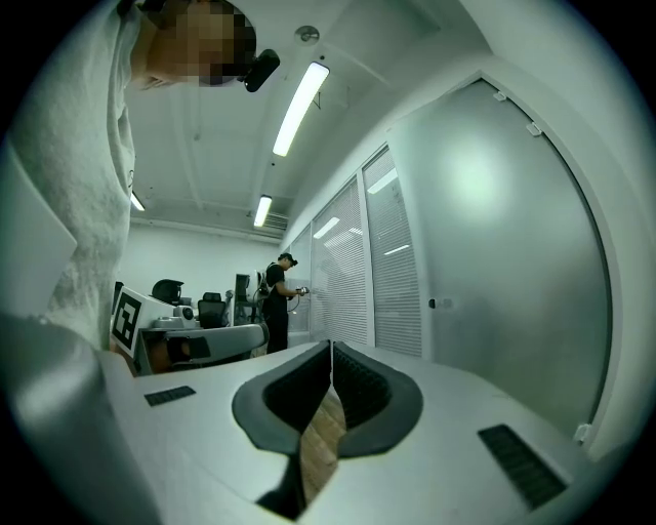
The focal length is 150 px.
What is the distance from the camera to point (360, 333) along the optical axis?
121.1cm

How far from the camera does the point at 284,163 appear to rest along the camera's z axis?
2.730 meters

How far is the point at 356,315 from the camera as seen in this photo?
4.214ft

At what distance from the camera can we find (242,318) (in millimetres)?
3839

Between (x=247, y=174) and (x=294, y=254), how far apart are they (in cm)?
204.9

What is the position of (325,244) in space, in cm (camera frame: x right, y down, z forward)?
(-4.5, -23.0, 192.9)

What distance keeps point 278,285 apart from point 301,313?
830 millimetres

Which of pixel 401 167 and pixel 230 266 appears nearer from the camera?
pixel 401 167

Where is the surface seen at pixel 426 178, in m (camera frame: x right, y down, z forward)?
(0.593, -0.509, 0.777)

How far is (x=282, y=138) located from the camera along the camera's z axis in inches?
56.18

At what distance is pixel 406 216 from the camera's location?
91.8 cm

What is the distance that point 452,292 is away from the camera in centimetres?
62.5

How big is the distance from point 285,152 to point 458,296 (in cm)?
214.2

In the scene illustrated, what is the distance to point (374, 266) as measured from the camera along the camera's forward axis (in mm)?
1143

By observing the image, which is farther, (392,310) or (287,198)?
(287,198)

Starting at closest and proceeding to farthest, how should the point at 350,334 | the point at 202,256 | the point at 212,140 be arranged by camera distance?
the point at 350,334
the point at 212,140
the point at 202,256

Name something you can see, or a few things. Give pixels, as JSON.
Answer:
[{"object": "door", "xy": [502, 256]}]

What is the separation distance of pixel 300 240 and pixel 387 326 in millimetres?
2242
